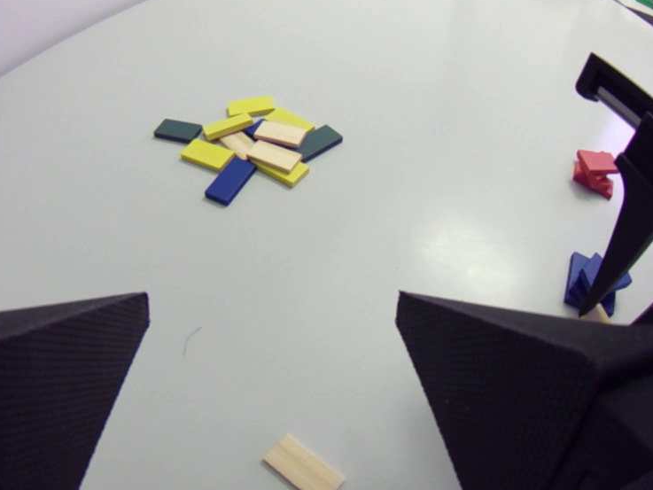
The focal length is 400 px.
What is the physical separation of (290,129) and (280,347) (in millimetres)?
177

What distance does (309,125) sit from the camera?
0.326m

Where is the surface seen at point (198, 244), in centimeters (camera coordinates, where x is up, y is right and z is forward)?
(0.0, -8.7, 26.6)

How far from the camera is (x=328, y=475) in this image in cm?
18.2

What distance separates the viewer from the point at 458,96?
36.4 cm

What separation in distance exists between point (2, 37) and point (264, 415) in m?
0.643

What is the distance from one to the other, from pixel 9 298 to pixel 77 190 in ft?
0.368

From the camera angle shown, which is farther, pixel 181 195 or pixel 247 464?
pixel 181 195

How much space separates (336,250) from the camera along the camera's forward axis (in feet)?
0.868

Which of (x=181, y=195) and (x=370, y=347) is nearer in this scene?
(x=370, y=347)

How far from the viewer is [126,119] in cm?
34.6

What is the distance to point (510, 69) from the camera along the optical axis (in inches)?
15.73

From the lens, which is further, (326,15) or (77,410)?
(326,15)

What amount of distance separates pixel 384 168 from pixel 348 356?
150 mm

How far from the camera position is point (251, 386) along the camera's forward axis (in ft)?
0.699

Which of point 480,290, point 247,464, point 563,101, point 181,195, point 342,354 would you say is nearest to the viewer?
point 247,464

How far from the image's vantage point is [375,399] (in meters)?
0.210

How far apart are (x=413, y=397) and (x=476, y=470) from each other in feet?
0.451

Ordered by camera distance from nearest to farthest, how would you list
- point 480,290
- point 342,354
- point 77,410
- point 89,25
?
point 77,410 → point 342,354 → point 480,290 → point 89,25

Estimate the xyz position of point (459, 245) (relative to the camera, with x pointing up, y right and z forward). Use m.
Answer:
(-0.002, 0.092, 0.267)

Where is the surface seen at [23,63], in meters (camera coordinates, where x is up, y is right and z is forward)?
(0.274, -0.465, 0.445)

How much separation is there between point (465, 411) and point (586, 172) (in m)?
0.292

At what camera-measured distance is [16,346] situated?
4.8 cm
